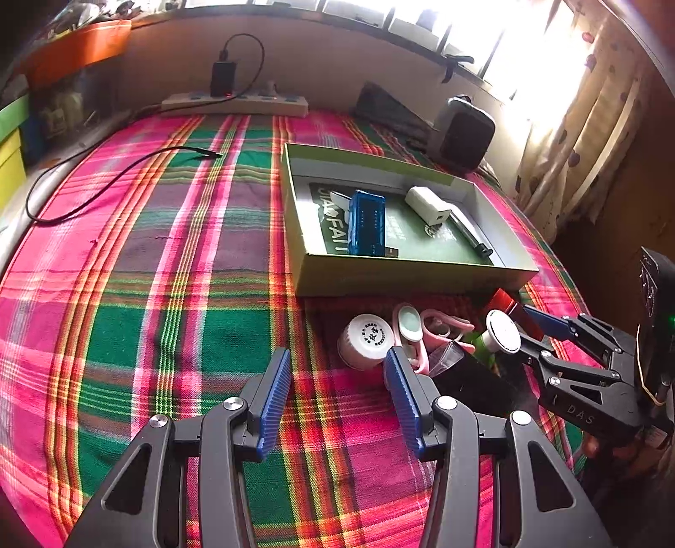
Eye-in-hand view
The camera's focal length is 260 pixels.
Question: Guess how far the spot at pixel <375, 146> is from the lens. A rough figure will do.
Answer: 35 cm

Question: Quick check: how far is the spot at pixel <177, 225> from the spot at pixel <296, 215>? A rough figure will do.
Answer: 9 cm

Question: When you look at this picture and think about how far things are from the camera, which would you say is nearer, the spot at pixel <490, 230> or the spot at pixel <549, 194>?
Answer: the spot at pixel <490, 230>

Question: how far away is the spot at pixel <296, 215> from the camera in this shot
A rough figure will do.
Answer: 15 cm

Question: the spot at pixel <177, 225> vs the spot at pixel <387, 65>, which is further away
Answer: the spot at pixel <387, 65>

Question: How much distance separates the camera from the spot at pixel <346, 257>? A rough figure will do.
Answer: 13 cm

